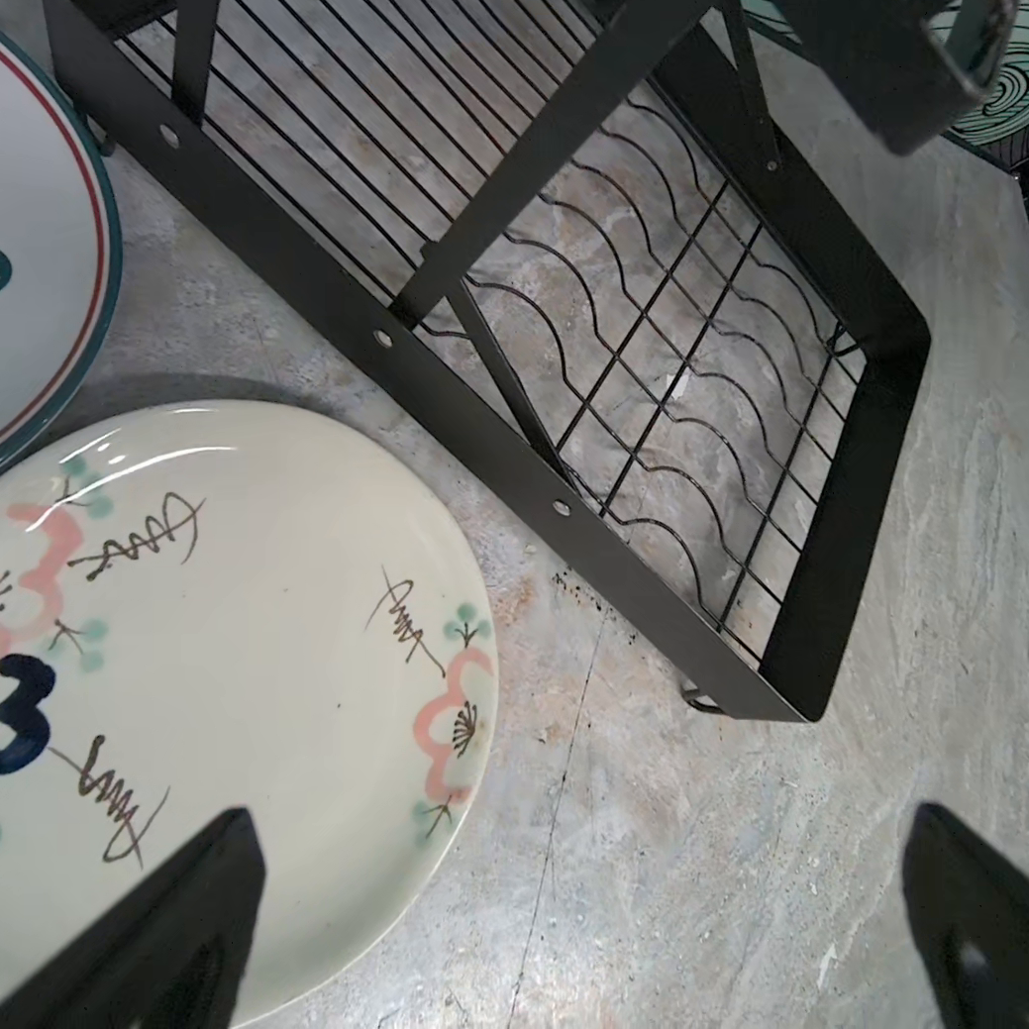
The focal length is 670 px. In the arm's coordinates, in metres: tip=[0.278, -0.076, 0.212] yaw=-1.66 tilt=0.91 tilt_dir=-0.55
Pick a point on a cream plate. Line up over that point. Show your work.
Cream plate: at (221, 624)
Going straight down, the gripper lands at: (318, 743)
Error right in the image ≈ -0.040 m
Error up in the image ≈ 0.041 m
Image right, in the arm's axes = (cos(yaw), sin(yaw)) = (cos(-1.66), sin(-1.66)) = (-0.089, -0.996)
Image up, in the arm's axes = (-sin(yaw), cos(yaw)) = (0.996, -0.089)
Move = error right × image right + error up × image up = -0.040 × (-0.089, -0.996) + 0.041 × (0.996, -0.089) = (0.044, 0.036) m
Goal = tip + move = (0.278, -0.076) + (0.044, 0.036) = (0.322, -0.040) m
Distance to move = √(0.044² + 0.036²) = 0.057 m
Lined up to begin with (within 0.02 m)? 0.057 ≥ 0.02, so no
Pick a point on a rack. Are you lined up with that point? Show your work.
Rack: at (468, 423)
Going straight down, the gripper lands at: (318, 743)
Error right in the image ≈ 0.036 m
Error up in the image ≈ 0.114 m
Image right, in the arm's axes = (cos(yaw), sin(yaw)) = (cos(-1.66), sin(-1.66)) = (-0.089, -0.996)
Image up, in the arm's axes = (-sin(yaw), cos(yaw)) = (0.996, -0.089)
Move = error right × image right + error up × image up = 0.036 × (-0.089, -0.996) + 0.114 × (0.996, -0.089) = (0.110, -0.046) m
Goal = tip + move = (0.278, -0.076) + (0.110, -0.046) = (0.388, -0.122) m
Distance to move = √(0.110² + (-0.046)²) = 0.119 m
Lined up (within 0.02 m)? 0.119 ≥ 0.02, so no
